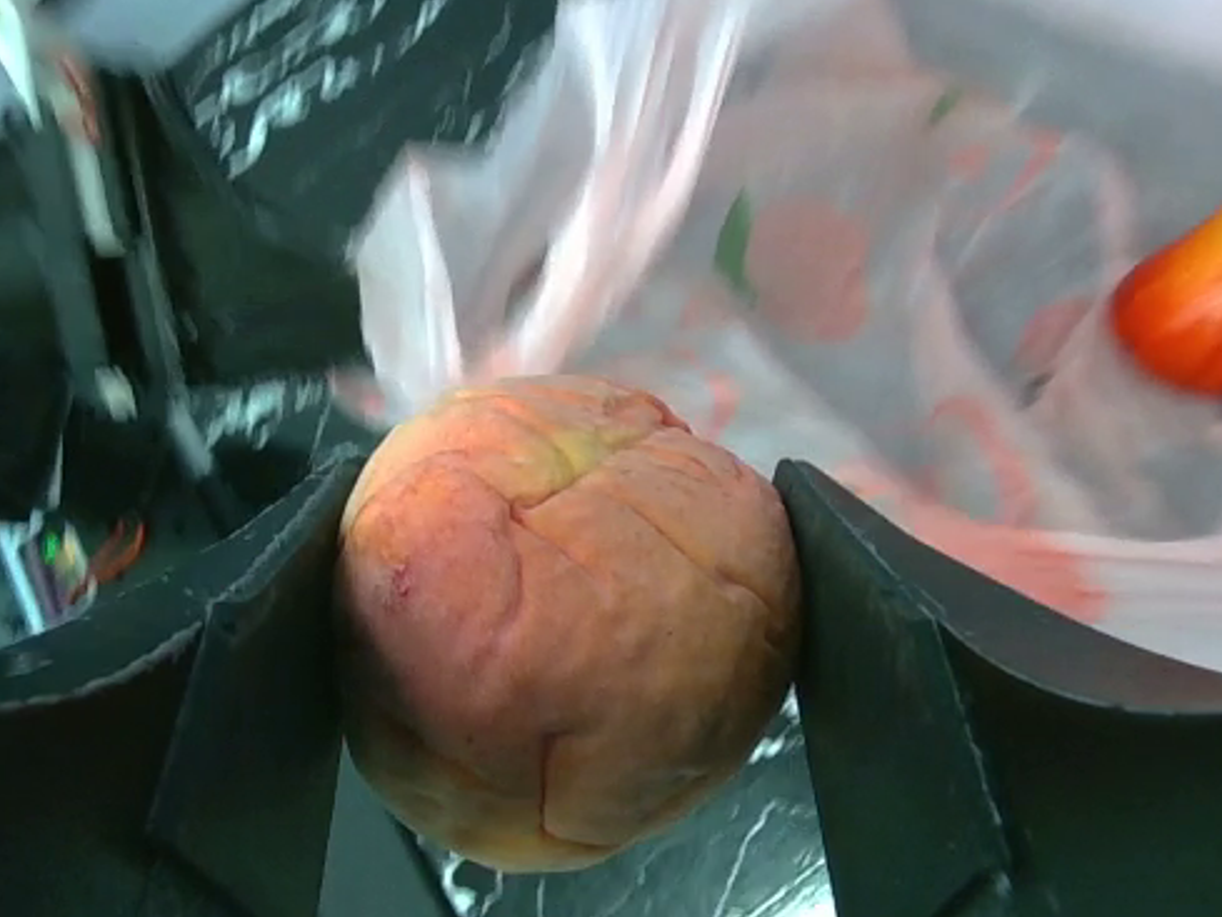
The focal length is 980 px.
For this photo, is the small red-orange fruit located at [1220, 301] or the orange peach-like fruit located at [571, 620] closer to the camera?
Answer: orange peach-like fruit
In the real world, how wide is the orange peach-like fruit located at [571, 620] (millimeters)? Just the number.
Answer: 55
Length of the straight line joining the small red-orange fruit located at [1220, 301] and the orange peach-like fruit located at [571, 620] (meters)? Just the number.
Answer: 0.365
